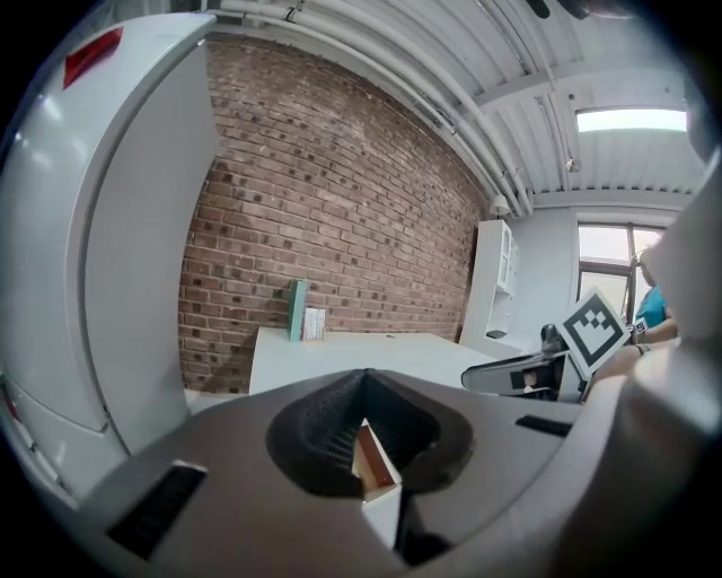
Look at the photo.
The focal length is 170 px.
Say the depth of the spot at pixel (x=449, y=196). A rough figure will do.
129 cm
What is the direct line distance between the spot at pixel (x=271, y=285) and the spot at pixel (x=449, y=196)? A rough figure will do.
154 cm
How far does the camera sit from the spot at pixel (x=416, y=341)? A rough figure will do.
103 cm
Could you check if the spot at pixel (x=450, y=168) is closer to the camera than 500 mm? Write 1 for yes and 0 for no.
0
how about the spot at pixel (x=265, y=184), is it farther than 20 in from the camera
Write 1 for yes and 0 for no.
1
